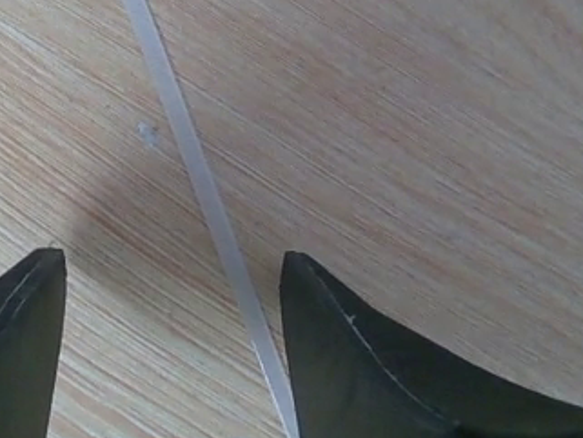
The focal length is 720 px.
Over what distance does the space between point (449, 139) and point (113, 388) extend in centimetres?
9.0

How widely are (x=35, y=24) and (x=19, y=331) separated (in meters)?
0.07

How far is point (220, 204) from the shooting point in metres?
0.15

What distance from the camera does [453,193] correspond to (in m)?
0.15

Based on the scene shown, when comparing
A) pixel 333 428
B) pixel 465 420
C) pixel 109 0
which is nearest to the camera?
pixel 465 420

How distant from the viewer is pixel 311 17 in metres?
0.15

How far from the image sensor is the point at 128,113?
0.15 meters

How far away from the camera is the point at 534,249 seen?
0.515 feet

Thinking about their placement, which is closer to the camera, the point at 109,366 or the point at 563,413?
the point at 563,413

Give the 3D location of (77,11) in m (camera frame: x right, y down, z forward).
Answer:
(-0.046, -0.044, 0.145)

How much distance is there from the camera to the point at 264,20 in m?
0.15

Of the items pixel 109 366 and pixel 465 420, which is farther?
pixel 109 366

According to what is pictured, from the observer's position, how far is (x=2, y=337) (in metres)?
0.09

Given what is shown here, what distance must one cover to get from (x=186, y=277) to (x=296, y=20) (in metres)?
0.06

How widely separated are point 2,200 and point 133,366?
47 mm

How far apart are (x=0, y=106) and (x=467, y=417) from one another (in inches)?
4.67

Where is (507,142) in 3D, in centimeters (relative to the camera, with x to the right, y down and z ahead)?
(4.4, -1.6, 15.3)

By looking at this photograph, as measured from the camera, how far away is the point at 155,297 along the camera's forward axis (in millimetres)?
155

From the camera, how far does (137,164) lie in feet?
0.49

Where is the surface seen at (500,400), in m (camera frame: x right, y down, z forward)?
(0.021, 0.019, 0.079)

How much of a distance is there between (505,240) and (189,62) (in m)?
0.08

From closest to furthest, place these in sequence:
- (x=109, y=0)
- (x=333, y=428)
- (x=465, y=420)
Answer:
(x=465, y=420)
(x=333, y=428)
(x=109, y=0)

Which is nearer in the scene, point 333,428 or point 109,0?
point 333,428
